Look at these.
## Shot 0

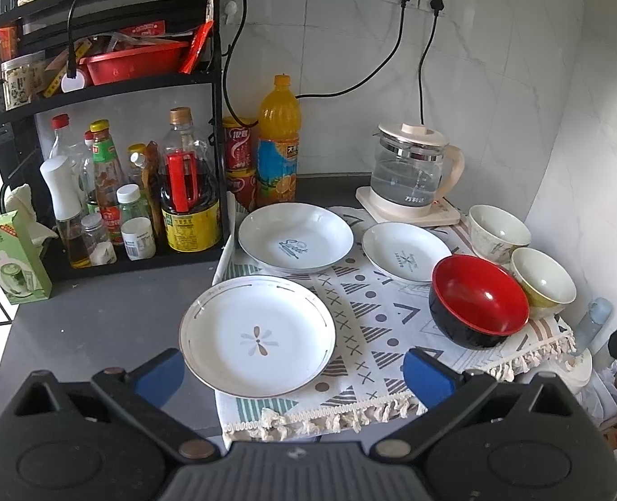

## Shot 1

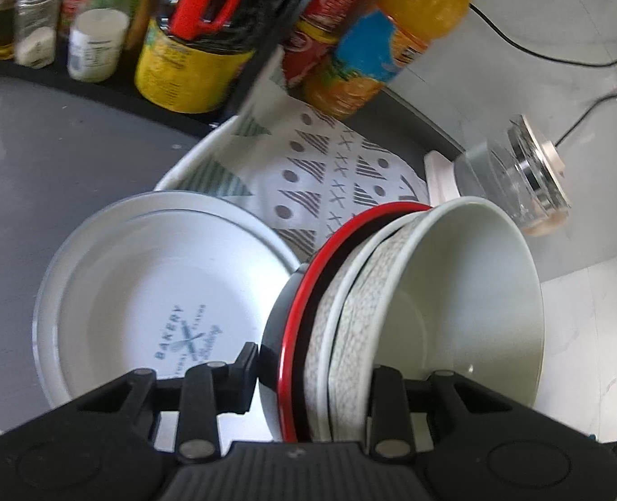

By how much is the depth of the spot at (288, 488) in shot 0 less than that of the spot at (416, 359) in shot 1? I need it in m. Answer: 0.148
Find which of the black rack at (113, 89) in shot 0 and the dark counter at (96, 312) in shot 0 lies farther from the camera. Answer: dark counter
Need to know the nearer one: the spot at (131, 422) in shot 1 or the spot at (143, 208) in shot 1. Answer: spot at (131, 422) in shot 1
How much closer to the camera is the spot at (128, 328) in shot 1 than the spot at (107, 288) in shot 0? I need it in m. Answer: 0.292
